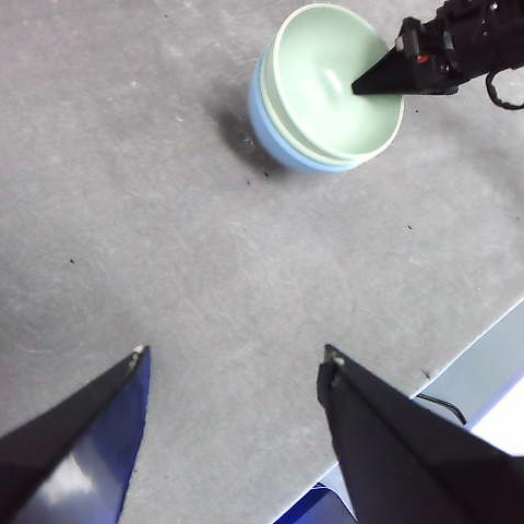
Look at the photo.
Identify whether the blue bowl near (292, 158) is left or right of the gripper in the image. right
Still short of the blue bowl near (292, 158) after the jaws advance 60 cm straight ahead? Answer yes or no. no
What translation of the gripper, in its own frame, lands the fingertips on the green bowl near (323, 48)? 8.2 cm to the right, then 9.7 cm up, then 39.7 cm forward
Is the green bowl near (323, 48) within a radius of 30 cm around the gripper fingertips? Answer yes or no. no
